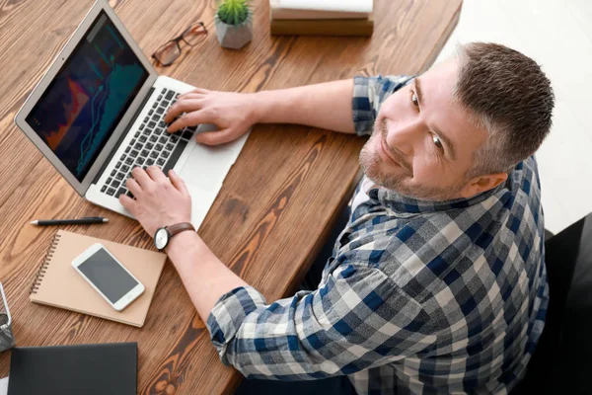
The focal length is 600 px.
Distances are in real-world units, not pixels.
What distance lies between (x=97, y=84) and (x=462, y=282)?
0.83 meters

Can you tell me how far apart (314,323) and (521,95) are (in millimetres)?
522

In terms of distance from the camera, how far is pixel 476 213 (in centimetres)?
109

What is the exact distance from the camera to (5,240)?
4.08ft

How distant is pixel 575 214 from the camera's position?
235cm

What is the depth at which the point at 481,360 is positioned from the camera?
3.75 feet

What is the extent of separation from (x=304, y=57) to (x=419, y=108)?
0.49 m

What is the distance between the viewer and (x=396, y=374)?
4.12 feet

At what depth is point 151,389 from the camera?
1124 mm

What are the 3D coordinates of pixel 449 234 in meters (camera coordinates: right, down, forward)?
(0.27, 0.07, 1.06)

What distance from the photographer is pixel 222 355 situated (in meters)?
1.13

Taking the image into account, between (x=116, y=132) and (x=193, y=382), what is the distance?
0.57 m

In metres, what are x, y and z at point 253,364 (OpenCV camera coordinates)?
(-0.08, 0.31, 1.12)

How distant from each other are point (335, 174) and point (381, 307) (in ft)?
1.35

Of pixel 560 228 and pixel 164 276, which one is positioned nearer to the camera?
pixel 164 276

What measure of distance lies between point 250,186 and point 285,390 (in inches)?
18.5

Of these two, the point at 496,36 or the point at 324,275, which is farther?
the point at 496,36

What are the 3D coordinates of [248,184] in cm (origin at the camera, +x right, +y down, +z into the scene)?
(-11, -3, 133)

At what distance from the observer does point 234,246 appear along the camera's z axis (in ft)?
4.15

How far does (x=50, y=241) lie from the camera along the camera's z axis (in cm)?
125

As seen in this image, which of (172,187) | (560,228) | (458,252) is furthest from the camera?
(560,228)

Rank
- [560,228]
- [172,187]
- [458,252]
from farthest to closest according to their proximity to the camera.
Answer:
1. [560,228]
2. [172,187]
3. [458,252]

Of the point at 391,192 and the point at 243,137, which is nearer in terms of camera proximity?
the point at 391,192
